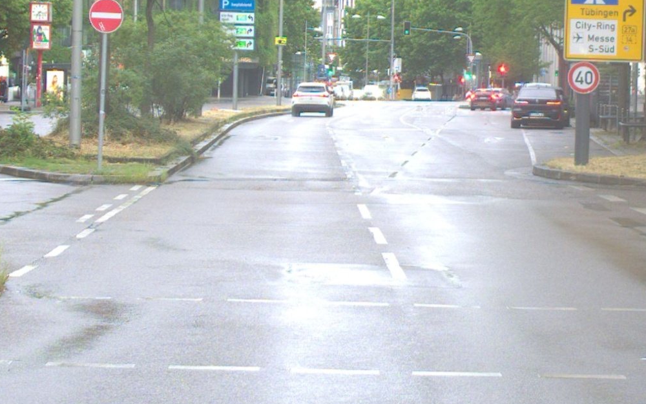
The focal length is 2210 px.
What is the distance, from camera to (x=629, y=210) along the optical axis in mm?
31143

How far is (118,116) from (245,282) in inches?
1210

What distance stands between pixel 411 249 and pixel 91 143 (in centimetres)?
2050

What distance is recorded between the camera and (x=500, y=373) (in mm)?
12707

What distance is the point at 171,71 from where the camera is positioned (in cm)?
5501

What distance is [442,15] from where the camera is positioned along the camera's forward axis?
4196 centimetres

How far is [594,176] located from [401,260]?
19102 mm

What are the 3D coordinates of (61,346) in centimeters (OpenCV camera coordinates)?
(-160, 88, 1355)

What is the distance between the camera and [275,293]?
57.0 ft

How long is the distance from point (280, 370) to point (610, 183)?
25.7 meters

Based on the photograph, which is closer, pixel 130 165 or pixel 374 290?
pixel 374 290

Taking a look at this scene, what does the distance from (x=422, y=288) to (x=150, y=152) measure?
2577 centimetres

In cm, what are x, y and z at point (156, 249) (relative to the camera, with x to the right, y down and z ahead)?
(-167, 48, 2212)

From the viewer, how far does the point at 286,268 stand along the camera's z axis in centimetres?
1987

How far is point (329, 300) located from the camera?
17.0 meters

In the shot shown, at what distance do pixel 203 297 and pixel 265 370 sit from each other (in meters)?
4.07

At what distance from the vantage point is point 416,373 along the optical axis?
12.7 meters

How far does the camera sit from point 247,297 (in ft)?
55.8

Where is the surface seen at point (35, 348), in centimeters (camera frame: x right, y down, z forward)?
(-176, 89, 1360)
